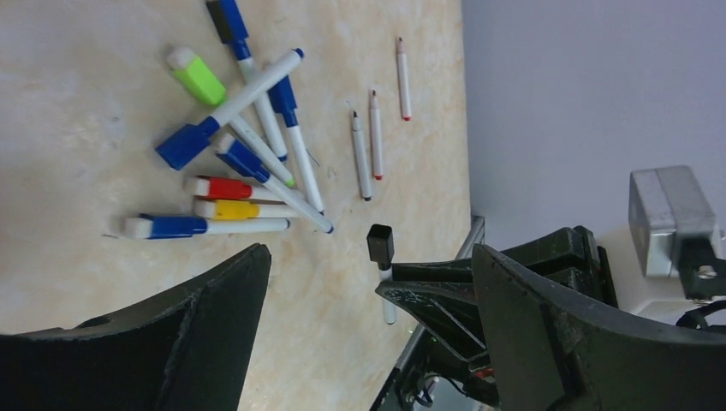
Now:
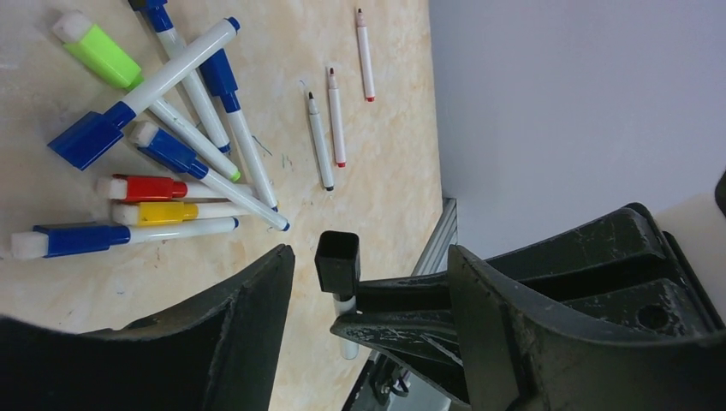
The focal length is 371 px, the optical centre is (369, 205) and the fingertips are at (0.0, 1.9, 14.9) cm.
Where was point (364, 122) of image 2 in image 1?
[400, 140]
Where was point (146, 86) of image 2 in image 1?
[228, 104]
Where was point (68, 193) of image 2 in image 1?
[165, 188]
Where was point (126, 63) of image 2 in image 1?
[215, 86]
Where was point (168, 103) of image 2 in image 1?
[242, 118]
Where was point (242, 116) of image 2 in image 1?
[299, 130]
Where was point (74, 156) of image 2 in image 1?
[173, 159]
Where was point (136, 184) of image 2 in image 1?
[215, 184]
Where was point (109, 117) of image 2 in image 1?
[201, 128]
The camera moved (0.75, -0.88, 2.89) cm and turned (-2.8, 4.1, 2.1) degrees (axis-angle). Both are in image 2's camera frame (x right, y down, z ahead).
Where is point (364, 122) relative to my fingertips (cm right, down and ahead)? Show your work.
In image 1: (400, 140)
Lens distortion: small
Corrected for the turn = (400, 140) rotated by (2.8, -4.1, -2.1) degrees = (371, 121)
Disparity in x = 371 - 364 = 7 px, too small to triangulate
Estimated depth ≈ 38.9 cm
Right of the camera = (x - centre x) · depth / focal length = (364 - 369) · 38.9 / 371 = -0.5 cm
Down from the camera = (y - centre y) · depth / focal length = (122 - 205) · 38.9 / 371 = -8.7 cm
Offset = (right, down, depth) - fingertips = (-0.5, -8.7, 38.9) - (0.0, 1.9, 14.9) = (-0.5, -10.6, 24.0) cm
Would the fingertips close on that exact spot? no
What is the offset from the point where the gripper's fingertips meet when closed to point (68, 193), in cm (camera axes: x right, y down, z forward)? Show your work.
In image 1: (165, 188)
Lens distortion: small
Corrected for the turn = (165, 188) rotated by (2.8, -4.1, -2.1) degrees = (127, 177)
Disparity in x = 127 - 68 = 59 px
Pixels from centre = 127 - 369 = -242 px
Depth = (focal length · move right - pixels from centre · move ahead) / disparity = (371 · 0.75 - (-242) · 2.89) / 59 = (278.25 - (-699.38)) / 59 = 977.63 / 59 = 16.6 cm
Right of the camera ≈ -13.7 cm
Down from the camera ≈ -0.6 cm
Offset = (right, down, depth) - fingertips = (-13.7, -0.6, 16.6) - (0.0, 1.9, 14.9) = (-13.7, -2.5, 1.7) cm
Would the fingertips close on that exact spot? no
